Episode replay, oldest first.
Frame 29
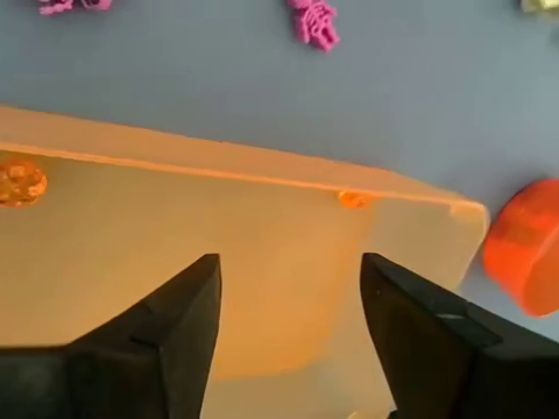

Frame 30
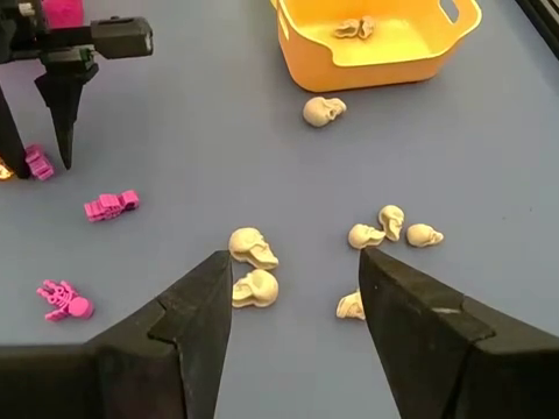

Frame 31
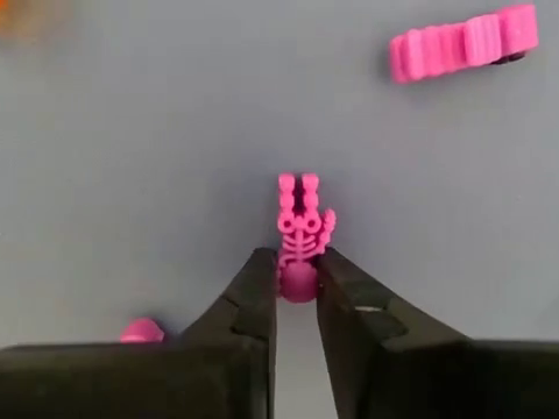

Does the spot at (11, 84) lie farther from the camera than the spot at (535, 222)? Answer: no
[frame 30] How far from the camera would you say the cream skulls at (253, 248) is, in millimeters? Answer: 235 mm
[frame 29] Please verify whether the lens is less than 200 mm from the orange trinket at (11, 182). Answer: yes
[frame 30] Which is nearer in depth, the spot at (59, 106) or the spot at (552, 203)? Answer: the spot at (59, 106)
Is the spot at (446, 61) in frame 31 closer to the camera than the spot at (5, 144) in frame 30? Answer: yes
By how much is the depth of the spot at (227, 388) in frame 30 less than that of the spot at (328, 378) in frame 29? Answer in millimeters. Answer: 68 mm
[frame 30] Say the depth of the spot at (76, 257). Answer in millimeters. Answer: 237 mm
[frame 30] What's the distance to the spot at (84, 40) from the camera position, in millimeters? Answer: 223 mm
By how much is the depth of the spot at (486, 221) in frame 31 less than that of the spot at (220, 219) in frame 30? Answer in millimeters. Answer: 151 mm
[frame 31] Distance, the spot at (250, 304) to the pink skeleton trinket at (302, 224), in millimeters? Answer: 33 mm
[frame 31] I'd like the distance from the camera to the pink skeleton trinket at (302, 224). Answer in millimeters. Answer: 98 mm
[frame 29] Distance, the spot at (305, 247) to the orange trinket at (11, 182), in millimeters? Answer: 161 mm
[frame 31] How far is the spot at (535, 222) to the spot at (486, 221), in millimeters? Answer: 14 mm
